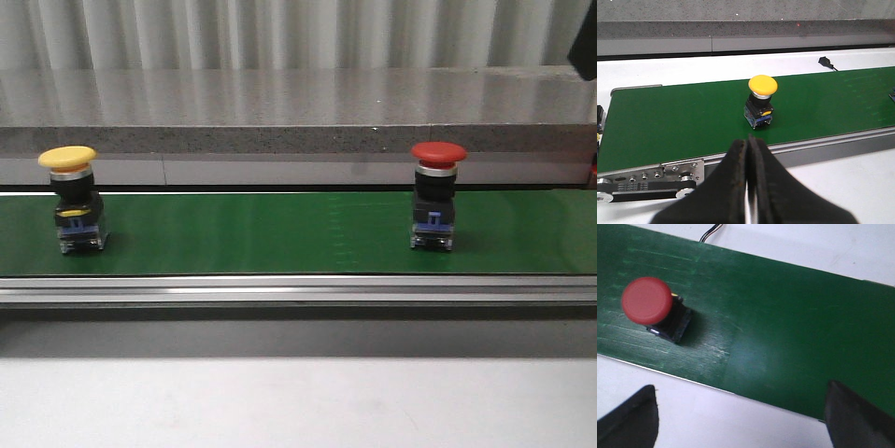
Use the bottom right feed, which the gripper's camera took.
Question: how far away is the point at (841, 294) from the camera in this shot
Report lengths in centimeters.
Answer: 27.4

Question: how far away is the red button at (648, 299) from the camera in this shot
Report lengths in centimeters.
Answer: 19.2

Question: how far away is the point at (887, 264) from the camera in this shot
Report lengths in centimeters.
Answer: 35.2

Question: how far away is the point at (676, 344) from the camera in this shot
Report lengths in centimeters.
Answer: 26.6

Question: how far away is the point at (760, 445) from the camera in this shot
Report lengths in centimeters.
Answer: 31.3

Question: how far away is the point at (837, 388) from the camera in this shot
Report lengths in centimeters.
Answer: 10.6

